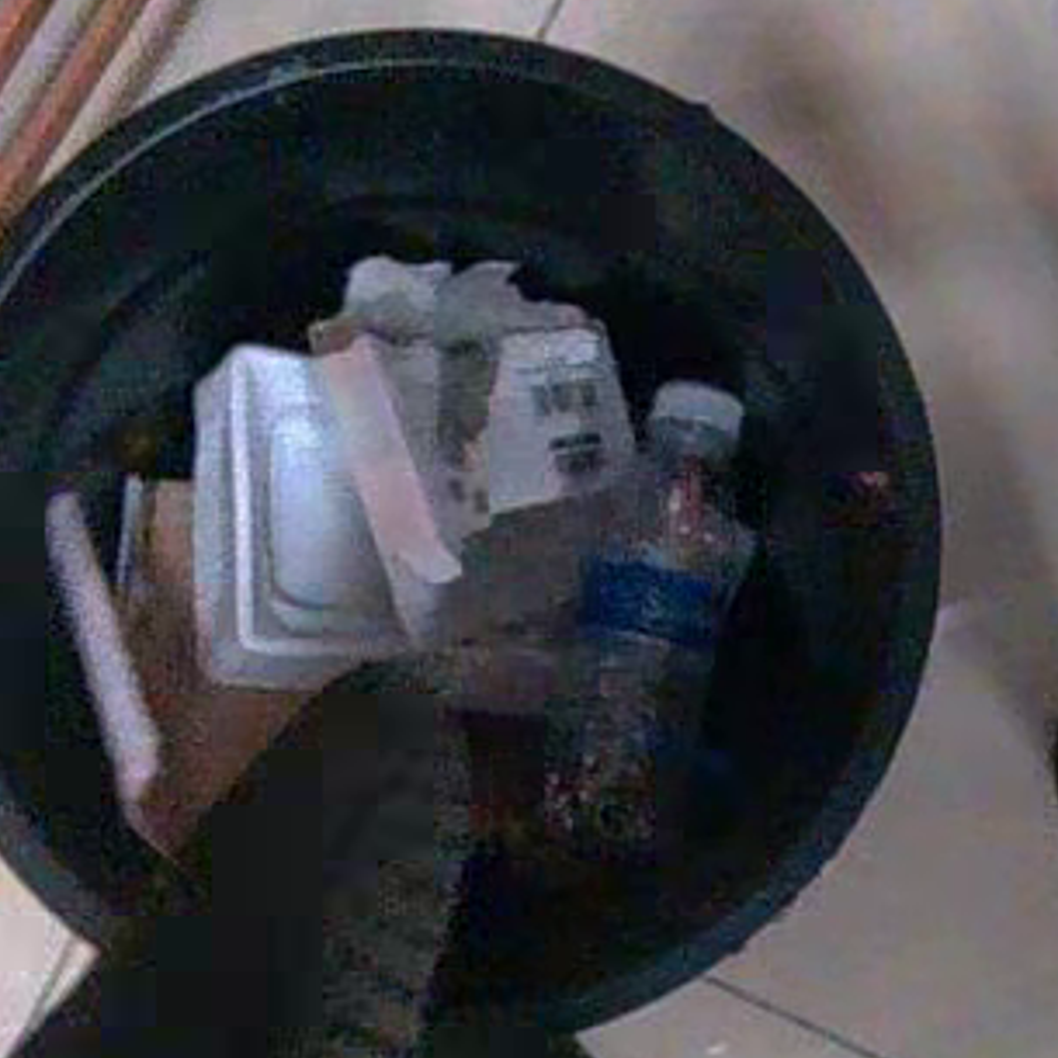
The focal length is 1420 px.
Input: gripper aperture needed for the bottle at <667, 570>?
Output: About 1.9 inches across.
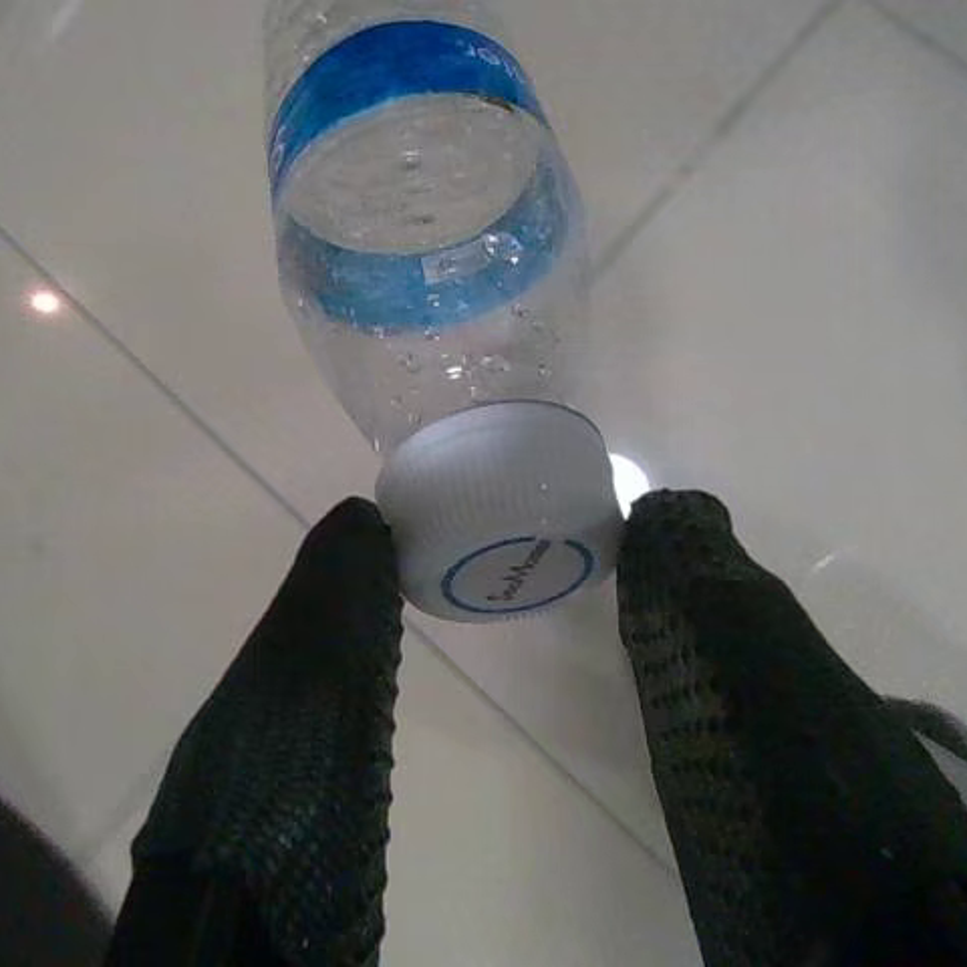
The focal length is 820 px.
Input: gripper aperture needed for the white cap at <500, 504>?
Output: About 1.1 inches across.
